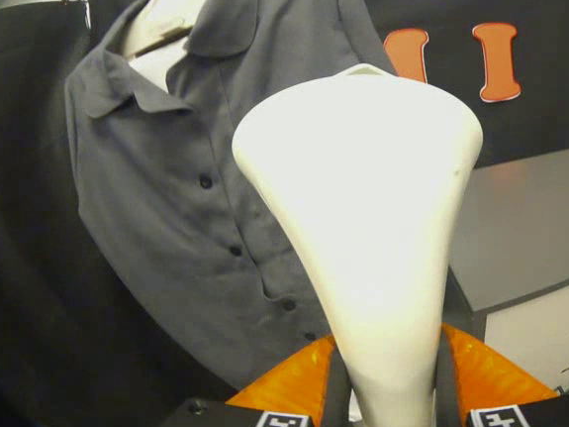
Give the depth of the steamer at (362, 227) relative to the camera. -> Approximately 4.2 inches.
How far is the spot at pixel (176, 113) from me, looking through this camera? -> Approximately 13.6 inches.
Pick the farther one: the mannequin at (170, 9) or the spot at pixel (512, 73). -> The spot at pixel (512, 73).
whether the spot at pixel (377, 20) is farther from the viewer than the spot at pixel (214, 60) -> Yes.
What's the depth of the spot at pixel (362, 372) in this frame? -> Approximately 4.3 inches.
In terms of distance to the camera, which is greater: the spot at pixel (233, 222) or the spot at pixel (343, 327)? -> The spot at pixel (233, 222).
Q: distance between the steamer at (362, 227) and the spot at pixel (343, 327)? -> Approximately 1.8 inches.
Find the real distance, not the image one, between the mannequin at (170, 9) and the spot at pixel (512, 73). -> Approximately 43.0 inches.
